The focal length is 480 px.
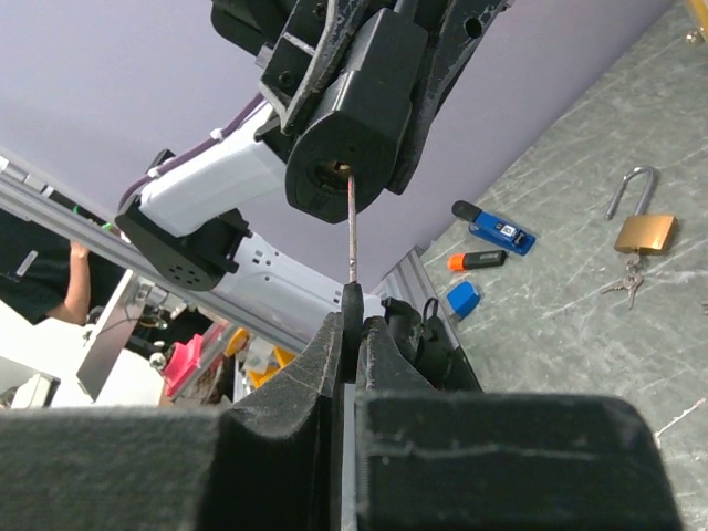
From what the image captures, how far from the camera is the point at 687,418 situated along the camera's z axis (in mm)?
411

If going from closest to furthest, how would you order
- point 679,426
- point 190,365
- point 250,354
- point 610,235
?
point 679,426
point 610,235
point 250,354
point 190,365

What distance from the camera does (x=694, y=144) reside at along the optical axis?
0.55m

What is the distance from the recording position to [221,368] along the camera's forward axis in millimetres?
1720

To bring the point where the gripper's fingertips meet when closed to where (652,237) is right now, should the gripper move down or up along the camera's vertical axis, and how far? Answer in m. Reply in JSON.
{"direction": "up", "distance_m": 0.049}

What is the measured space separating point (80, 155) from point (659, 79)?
891 mm

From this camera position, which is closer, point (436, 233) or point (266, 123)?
point (266, 123)

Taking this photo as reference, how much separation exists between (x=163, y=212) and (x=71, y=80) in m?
0.44

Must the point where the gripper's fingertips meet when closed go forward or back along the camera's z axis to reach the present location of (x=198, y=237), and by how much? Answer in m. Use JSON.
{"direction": "forward", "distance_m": 0.347}

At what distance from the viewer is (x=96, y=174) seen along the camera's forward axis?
2.667 ft

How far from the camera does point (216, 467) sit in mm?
34

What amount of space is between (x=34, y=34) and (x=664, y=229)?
2.846ft

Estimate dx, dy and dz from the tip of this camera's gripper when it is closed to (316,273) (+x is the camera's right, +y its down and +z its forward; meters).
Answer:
(-0.045, -0.008, 0.421)

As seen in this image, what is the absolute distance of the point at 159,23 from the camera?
70.4 centimetres

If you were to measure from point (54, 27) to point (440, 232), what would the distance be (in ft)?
2.25

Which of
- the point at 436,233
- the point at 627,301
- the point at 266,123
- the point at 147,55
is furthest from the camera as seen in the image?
the point at 436,233

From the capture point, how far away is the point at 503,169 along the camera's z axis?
855mm

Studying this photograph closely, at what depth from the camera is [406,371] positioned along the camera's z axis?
0.09 metres

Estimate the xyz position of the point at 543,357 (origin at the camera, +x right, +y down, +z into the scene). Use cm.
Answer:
(22.8, 11.1, 56.4)

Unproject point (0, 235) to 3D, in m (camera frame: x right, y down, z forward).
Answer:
(-0.645, -0.056, 0.904)

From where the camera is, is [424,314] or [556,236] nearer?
[556,236]

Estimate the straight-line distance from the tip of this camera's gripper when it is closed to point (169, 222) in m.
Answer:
0.36

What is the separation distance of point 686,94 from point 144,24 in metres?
0.76

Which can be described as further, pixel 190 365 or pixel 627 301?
pixel 190 365

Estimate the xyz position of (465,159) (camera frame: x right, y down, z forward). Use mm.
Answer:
(195, -185, 829)

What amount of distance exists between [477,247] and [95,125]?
0.64m

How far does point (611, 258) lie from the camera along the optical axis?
1.838 feet
